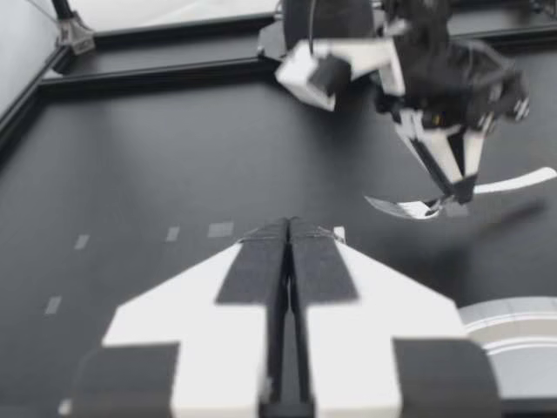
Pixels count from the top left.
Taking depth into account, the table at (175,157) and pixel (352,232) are 239 mm apart.
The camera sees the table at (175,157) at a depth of 615 mm.
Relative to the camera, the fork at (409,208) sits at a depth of 471 mm.
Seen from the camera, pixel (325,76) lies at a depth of 302 mm.
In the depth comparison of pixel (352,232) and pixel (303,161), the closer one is pixel (352,232).
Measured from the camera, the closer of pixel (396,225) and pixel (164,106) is pixel (396,225).
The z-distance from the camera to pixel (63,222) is 549 mm.
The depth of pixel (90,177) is 605 mm.
